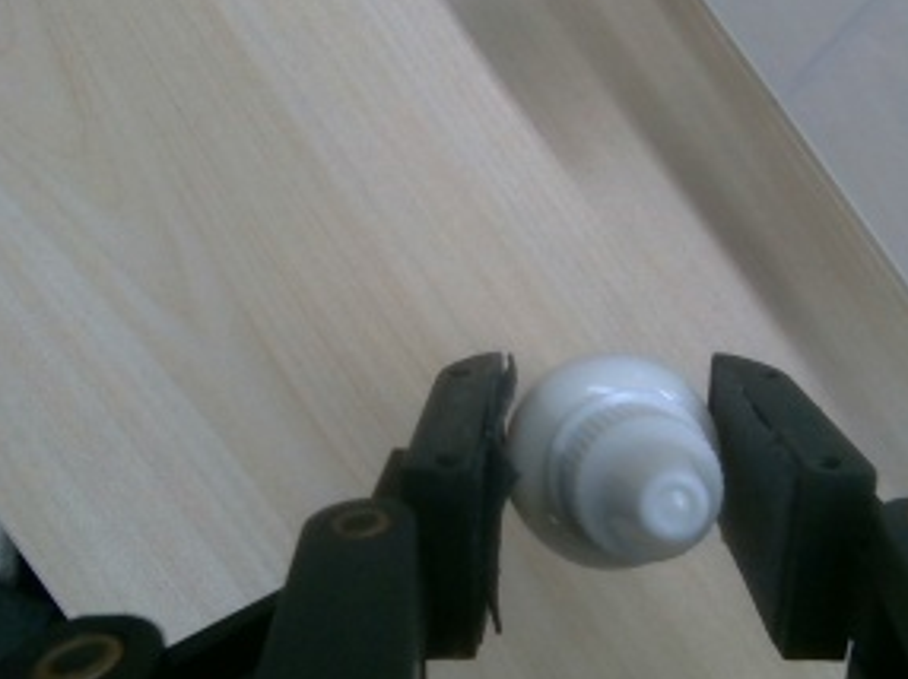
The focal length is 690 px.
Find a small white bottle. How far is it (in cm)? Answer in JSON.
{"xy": [611, 439], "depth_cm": 7.9}
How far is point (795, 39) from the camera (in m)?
0.182
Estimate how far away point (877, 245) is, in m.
0.181
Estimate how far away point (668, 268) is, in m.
0.176
